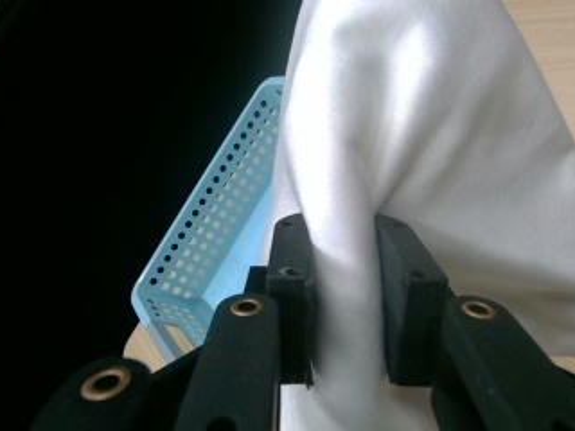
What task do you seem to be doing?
Moving a white cloth
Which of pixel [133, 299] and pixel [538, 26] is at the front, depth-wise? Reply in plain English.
Pixel [538, 26] is in front.
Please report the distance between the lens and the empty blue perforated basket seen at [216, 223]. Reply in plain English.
Roughly 18.5 inches.
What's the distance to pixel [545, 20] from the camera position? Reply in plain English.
13.6 inches.
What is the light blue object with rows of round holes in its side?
A plastic basket
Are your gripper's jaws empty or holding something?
They are holding a bunched part of a white cloth.
